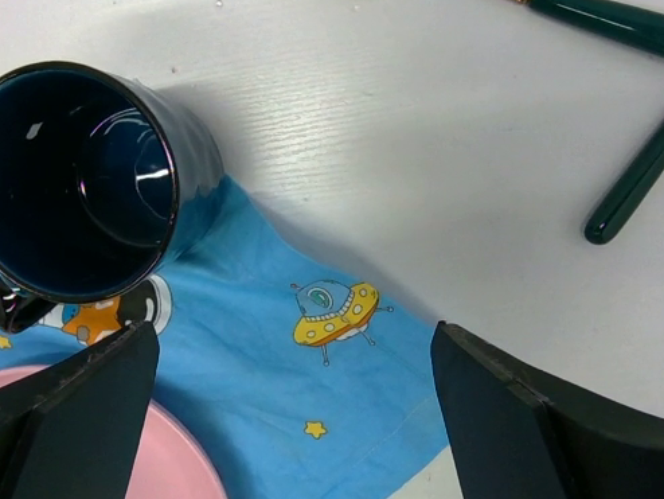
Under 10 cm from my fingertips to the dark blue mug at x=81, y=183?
no
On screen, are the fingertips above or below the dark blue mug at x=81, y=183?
In the picture, the fingertips are below the dark blue mug at x=81, y=183.
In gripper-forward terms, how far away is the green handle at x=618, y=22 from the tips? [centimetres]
I'd say 14.9 cm.
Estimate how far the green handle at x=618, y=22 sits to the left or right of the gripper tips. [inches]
From here, 5.6 in right.
